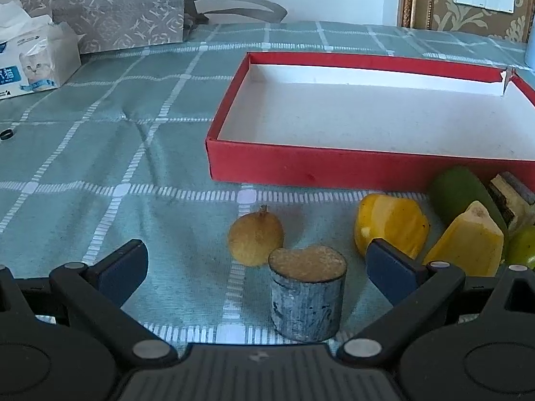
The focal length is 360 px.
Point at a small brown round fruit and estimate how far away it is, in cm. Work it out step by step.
Position in the image: (255, 235)
Endpoints: (234, 258), (276, 216)
Size in the image = √((276 - 234)² + (258 - 216)²) = 59 px
True size ≈ 3.1 cm
Distance from the camera = focal length × true size / size in the image = 360 × 3.1 / 59 = 18.9 cm
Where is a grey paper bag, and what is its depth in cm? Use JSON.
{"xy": [118, 9], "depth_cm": 48.8}
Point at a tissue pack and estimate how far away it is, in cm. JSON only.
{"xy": [38, 59], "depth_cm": 38.6}
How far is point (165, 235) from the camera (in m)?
0.209
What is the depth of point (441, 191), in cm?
20.5
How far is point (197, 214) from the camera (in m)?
0.225
